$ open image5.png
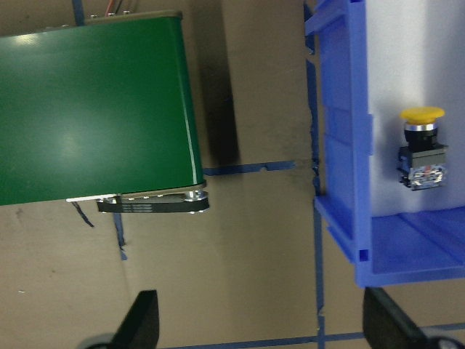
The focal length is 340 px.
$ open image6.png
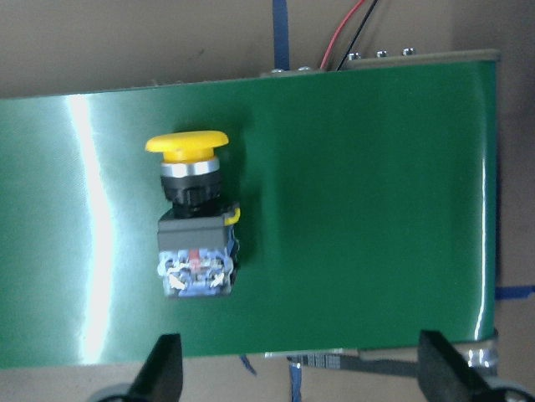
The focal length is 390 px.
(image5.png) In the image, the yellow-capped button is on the right.
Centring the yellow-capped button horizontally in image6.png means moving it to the right.
